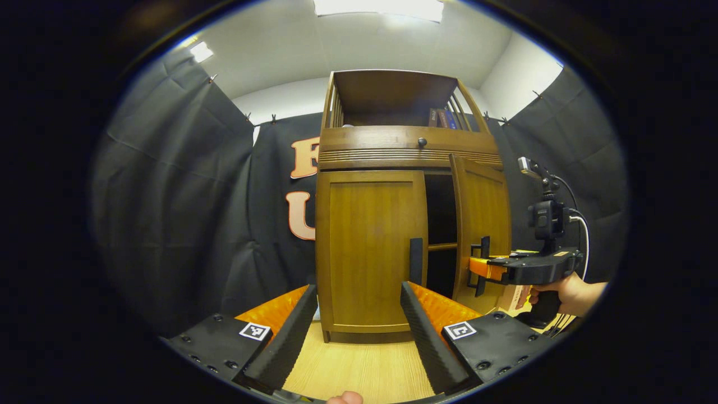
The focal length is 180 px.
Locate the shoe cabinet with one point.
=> (392, 151)
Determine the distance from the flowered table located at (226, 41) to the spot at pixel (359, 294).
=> No flowered table in view
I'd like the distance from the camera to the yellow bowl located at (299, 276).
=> Not visible
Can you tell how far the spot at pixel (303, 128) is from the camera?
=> 112.7 cm
